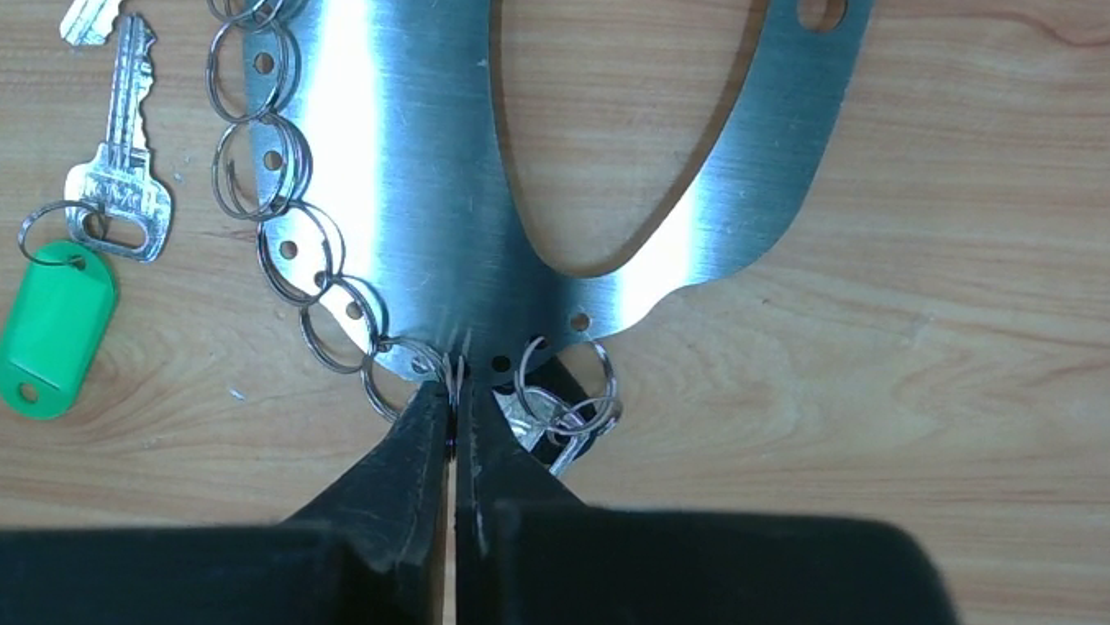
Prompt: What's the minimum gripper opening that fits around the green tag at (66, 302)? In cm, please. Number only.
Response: 2.2

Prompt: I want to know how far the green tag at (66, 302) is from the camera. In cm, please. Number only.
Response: 16.4

